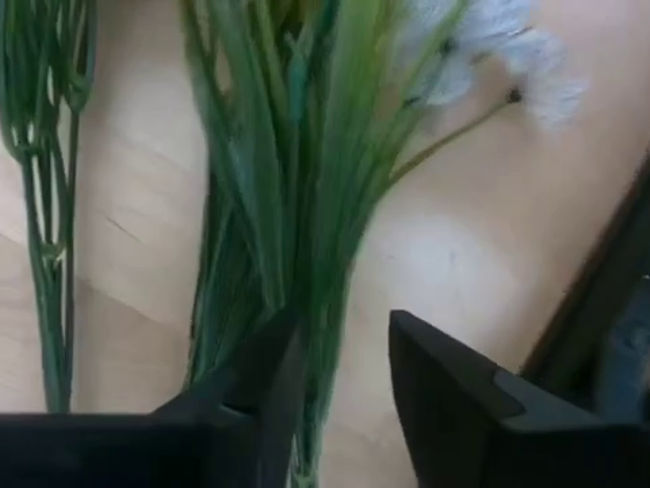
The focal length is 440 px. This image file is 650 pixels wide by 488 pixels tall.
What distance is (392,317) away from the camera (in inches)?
4.17

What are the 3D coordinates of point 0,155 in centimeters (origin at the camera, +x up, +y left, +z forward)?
(2.8, 10.1, 13.0)

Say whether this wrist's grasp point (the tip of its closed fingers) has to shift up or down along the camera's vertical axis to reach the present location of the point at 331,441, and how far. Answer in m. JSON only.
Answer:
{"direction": "down", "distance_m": 0.053}

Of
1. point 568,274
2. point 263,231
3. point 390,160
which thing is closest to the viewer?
point 263,231

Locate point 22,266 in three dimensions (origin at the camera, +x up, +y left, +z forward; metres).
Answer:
(-0.007, 0.097, 0.134)

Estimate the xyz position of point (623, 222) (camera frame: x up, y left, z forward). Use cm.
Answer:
(0.8, -11.2, 16.9)

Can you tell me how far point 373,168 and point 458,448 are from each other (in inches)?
3.75

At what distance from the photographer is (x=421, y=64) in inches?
5.84

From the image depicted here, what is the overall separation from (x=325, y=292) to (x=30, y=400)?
10.3 cm

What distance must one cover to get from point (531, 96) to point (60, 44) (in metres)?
0.159

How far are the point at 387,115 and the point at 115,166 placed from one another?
0.298ft

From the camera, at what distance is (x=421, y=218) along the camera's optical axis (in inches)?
6.31

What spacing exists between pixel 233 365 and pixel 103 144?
0.328 ft

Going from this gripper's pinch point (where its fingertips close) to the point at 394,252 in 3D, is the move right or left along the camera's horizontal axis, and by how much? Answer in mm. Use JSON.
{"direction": "right", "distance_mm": 20}

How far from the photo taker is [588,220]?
0.174m

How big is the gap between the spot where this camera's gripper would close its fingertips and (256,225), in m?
0.041

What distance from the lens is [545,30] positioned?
0.166 m

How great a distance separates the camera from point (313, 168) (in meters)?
0.132

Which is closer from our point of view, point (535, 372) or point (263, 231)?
point (263, 231)

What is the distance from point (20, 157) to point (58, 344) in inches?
2.31

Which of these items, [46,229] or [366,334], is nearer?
[46,229]

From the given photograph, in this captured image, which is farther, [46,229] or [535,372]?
[535,372]

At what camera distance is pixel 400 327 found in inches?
3.69

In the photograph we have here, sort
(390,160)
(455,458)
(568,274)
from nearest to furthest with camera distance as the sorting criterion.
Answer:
(455,458)
(390,160)
(568,274)

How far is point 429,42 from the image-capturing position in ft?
0.484

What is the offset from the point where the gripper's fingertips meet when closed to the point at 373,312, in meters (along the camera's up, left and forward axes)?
(-0.006, -0.012, 0.049)

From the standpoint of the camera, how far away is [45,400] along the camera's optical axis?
0.137 meters
